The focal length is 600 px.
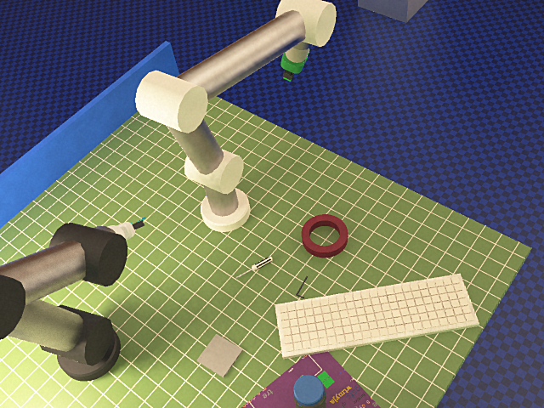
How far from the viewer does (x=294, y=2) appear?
132.9 cm

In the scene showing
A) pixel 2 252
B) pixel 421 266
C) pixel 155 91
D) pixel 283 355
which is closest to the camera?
pixel 155 91

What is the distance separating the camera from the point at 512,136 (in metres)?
2.65

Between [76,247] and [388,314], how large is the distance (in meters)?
0.68

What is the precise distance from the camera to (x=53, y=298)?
1470 millimetres

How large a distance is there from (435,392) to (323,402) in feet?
0.80

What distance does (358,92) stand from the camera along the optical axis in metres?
2.92

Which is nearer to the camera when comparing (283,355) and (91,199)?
(283,355)

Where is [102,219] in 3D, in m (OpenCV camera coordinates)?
(-0.453, 0.042, 1.605)

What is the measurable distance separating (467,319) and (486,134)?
1.56m

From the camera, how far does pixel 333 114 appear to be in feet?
9.34

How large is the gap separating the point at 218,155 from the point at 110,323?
439 mm

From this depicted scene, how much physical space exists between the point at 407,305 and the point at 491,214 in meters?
1.23

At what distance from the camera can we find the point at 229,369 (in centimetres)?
131.1

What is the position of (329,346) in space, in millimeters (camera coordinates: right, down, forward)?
(125, 310, 1309)

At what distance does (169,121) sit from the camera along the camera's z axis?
115.4cm

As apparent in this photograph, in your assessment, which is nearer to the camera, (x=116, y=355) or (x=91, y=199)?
(x=116, y=355)

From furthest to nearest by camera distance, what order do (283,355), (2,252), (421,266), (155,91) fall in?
(2,252)
(421,266)
(283,355)
(155,91)

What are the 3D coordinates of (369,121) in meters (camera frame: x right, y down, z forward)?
(0.453, -0.385, 2.795)

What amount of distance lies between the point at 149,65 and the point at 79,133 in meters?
0.30

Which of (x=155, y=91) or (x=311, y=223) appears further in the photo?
(x=311, y=223)

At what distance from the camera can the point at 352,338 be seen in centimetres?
131.1

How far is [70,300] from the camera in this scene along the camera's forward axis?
4.799 ft
